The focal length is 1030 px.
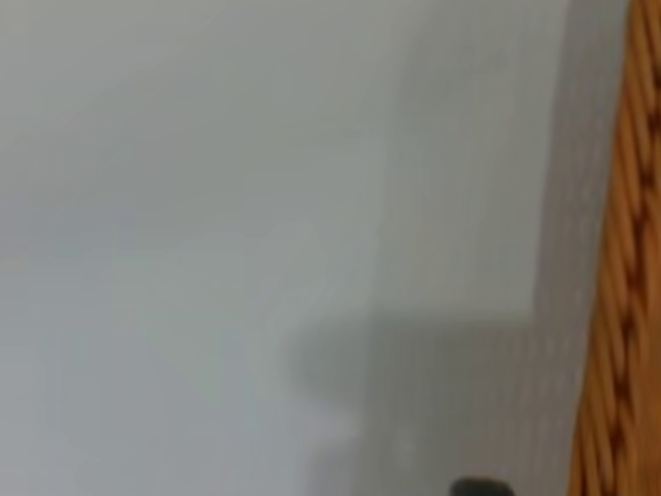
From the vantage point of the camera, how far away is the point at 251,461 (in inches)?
13.96

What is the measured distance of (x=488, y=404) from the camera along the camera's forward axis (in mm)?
348

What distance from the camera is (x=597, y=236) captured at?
352 millimetres

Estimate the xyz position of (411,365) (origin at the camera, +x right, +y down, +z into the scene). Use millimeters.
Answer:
(28, 41, 354)

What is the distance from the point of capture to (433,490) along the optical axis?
13.59 inches

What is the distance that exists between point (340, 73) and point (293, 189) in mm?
45

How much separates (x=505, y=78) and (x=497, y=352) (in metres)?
0.098

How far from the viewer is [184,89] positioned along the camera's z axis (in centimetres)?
38.2

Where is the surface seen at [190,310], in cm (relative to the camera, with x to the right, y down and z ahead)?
(-5.0, 2.2, 36.7)

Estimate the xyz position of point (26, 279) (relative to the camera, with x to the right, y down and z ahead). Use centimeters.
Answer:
(-10.9, 1.2, 37.6)

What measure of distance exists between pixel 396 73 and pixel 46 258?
0.467 feet

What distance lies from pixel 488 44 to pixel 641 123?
0.126 m

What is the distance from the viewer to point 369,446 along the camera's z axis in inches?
13.80

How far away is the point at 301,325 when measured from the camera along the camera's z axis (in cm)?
36.1

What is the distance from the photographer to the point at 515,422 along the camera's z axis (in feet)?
1.134

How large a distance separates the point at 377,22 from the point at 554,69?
65 mm

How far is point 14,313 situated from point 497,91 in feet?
0.622

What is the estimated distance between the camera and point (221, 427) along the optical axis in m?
0.358
